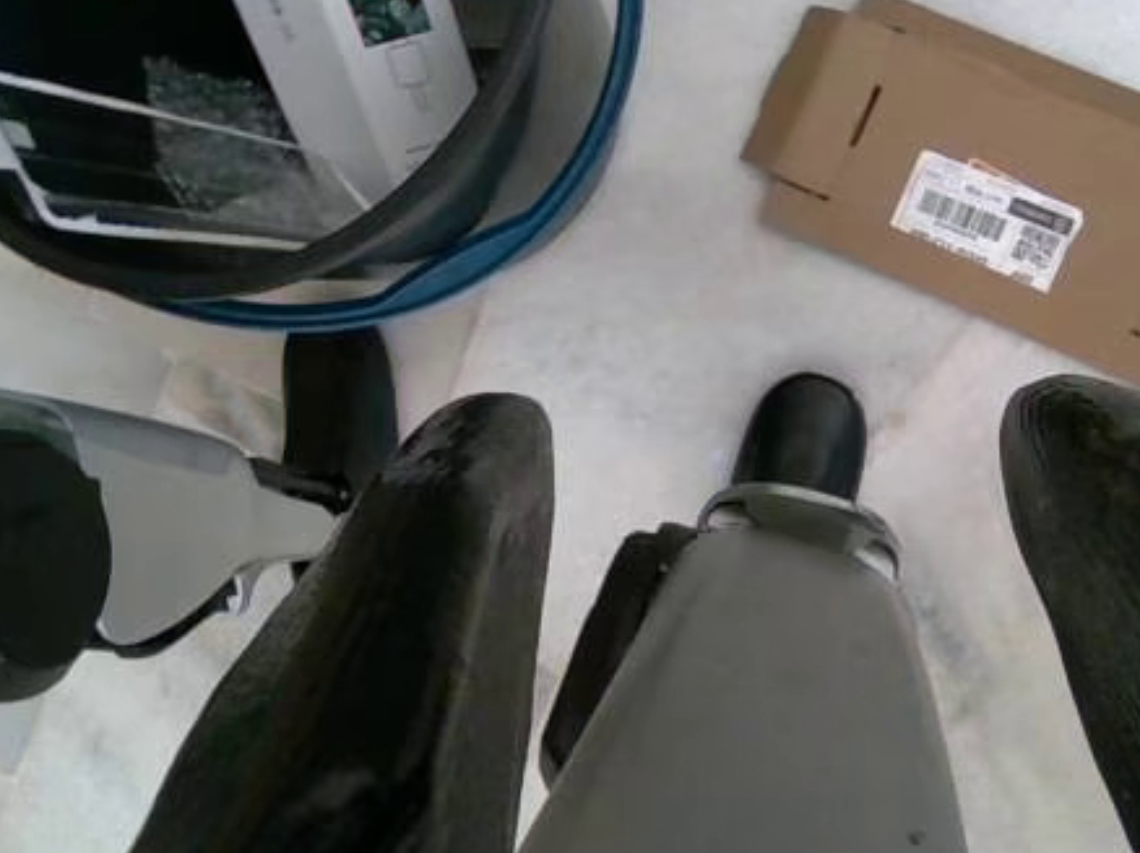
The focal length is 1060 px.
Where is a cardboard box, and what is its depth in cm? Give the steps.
Position in the image: (1052, 198)
Edges: (976, 311), (1077, 72)
Apparent size = sqrt((1077 - 976)**2 + (311 - 72)**2) = 259 px
Physical size ~ 14.1 cm
Depth = focal length * physical size / apparent size = 1060 * 14.1 / 259 = 57.7 cm
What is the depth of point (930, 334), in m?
0.596
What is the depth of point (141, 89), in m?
0.480
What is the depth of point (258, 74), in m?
0.517
